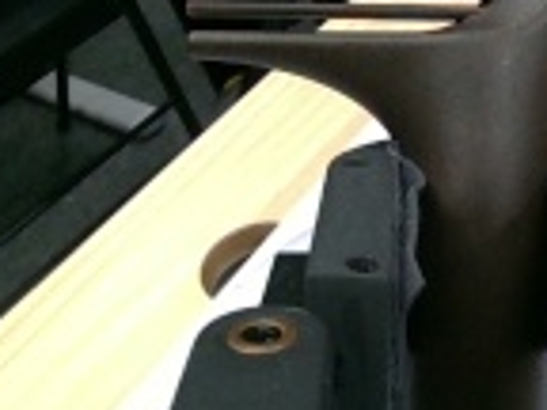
the brown comb at pixel <480, 138> ↔ the spot at <36, 176> distance: 151.6 centimetres
the brown comb at pixel <480, 138> camera distance: 9.4 centimetres
nearer to lens (the spot at <36, 176> / the spot at <336, 271>): the spot at <336, 271>
